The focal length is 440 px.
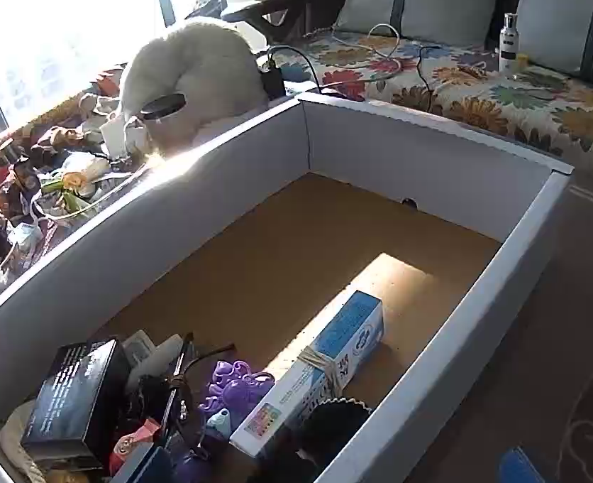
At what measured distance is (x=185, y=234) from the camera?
0.436 metres

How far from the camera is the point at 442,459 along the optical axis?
0.247m

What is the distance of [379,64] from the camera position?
3.617 feet

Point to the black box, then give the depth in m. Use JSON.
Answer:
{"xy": [76, 401], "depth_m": 0.255}

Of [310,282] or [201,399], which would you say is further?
[310,282]

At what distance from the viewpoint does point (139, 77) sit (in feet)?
2.611

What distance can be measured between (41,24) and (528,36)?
2.950 m

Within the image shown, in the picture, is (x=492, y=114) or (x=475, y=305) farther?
(x=492, y=114)

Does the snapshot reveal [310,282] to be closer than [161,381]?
No

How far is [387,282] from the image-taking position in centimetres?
37.4

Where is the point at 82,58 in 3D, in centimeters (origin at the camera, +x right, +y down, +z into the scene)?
(-157.1, -141.6, 277.1)

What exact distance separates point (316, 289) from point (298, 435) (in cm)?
15.9

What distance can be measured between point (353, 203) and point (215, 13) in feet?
6.511

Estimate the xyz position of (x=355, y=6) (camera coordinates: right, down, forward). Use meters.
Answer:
(0.189, -0.852, 1.400)

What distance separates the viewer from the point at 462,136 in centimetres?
36.7

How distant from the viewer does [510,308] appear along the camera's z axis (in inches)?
11.04

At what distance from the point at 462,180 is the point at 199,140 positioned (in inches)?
21.19

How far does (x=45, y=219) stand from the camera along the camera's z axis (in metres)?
0.725

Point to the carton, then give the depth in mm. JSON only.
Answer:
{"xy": [317, 366], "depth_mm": 267}
